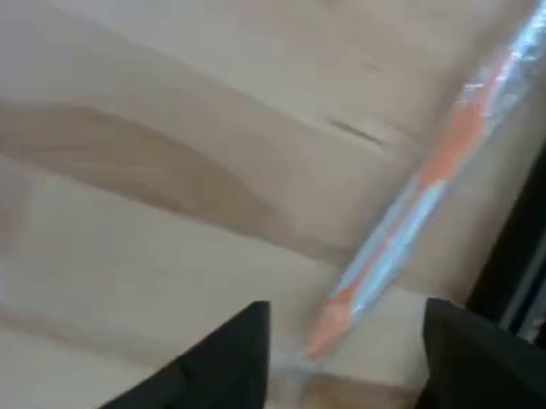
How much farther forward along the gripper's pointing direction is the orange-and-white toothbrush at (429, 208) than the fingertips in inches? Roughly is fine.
3 inches
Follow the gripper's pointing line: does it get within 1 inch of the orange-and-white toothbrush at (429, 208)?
no
